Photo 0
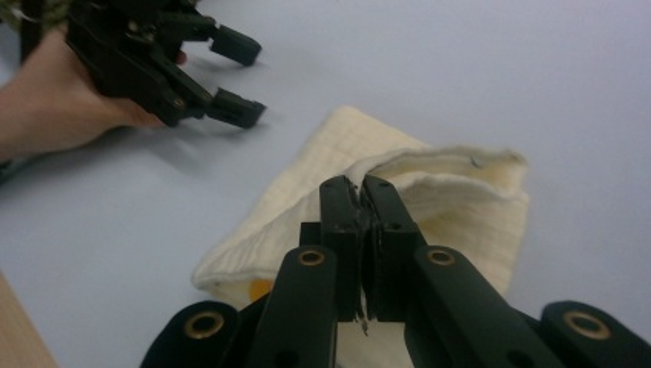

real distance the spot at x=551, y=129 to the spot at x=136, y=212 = 30.4 centimetres
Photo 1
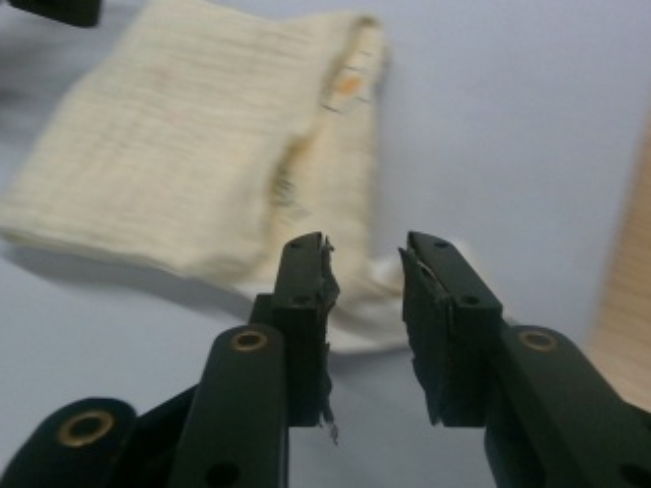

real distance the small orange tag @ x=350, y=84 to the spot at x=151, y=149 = 9.9 centimetres
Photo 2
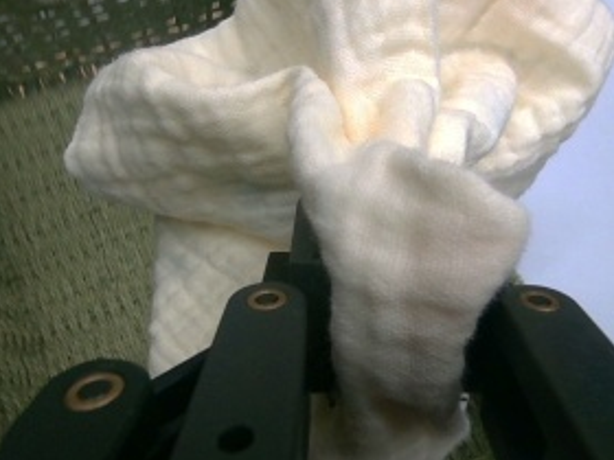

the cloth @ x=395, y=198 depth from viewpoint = 7.9 centimetres
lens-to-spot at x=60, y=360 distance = 31.0 centimetres
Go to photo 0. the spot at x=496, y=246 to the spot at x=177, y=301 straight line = 19.3 centimetres
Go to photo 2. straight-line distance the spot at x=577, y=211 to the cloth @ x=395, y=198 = 35.4 centimetres
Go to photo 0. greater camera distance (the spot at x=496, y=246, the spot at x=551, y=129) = the spot at x=551, y=129
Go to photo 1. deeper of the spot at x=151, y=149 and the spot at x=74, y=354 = the spot at x=151, y=149
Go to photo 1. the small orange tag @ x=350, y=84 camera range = 20.8 centimetres
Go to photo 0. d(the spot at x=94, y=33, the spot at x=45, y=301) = 17.8 centimetres
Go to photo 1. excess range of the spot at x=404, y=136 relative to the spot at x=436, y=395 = 11.8 centimetres
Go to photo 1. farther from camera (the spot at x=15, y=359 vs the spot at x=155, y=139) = the spot at x=155, y=139
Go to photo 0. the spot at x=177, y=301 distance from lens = 20.6 centimetres
